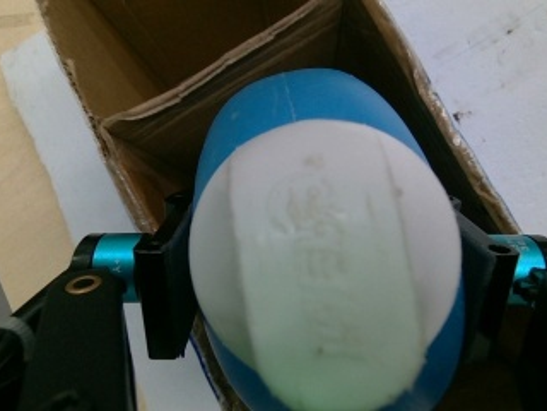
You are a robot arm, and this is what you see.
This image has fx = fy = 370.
How far off is the spot at [373, 225] from whoever took this picture?
a. 4 cm
b. 3 cm
c. 6 cm
Answer: c
How far off is the spot at [436, 62] from whoever took this picture?
a. 19 cm
b. 28 cm
Answer: b
How far off is the spot at [168, 351] from whoever took this picture?
a. 6 cm
b. 12 cm
c. 17 cm
d. 8 cm
Answer: d
How far off is the spot at [86, 199] from whoever took this picture?
a. 22 cm
b. 30 cm
Answer: b
How far off is the spot at [4, 211] from whoever took this picture?
a. 15 cm
b. 22 cm
c. 32 cm
Answer: c
How far off is the spot at [178, 262] from whoever took this picture?
a. 8 cm
b. 12 cm
Answer: a
What's the depth to the spot at [539, 199]?
a. 13 cm
b. 26 cm
Answer: b
Checking: how far is the spot at [539, 199] from the spot at [168, 351]?
a. 28 cm
b. 65 cm
c. 100 cm
d. 42 cm
Answer: a
